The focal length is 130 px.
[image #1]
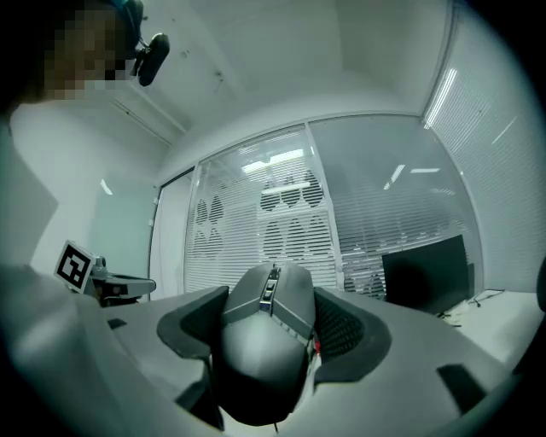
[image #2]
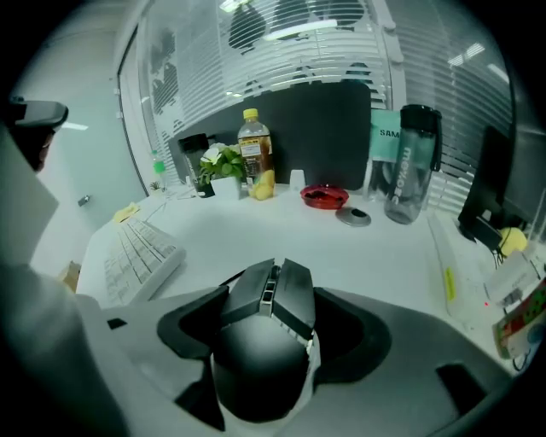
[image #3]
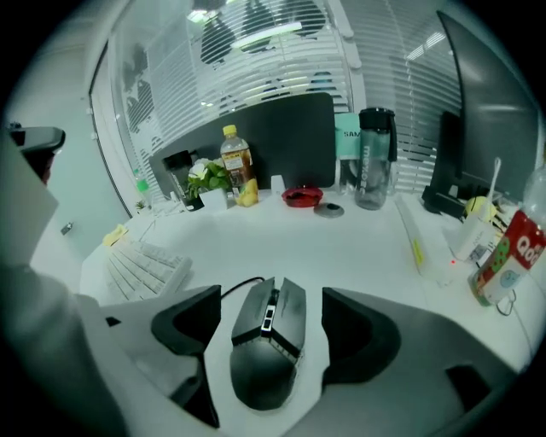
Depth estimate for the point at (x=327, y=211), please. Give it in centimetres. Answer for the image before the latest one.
It's about 24.0 cm away.

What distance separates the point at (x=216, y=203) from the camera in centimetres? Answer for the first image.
It's roughly 107.4 cm from the lens.

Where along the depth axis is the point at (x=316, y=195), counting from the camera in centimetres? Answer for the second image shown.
Roughly 28.4 cm.

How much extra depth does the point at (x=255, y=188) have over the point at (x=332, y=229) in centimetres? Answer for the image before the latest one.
by 9.7 cm

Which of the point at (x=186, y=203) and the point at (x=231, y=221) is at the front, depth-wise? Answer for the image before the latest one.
The closer one is the point at (x=231, y=221).

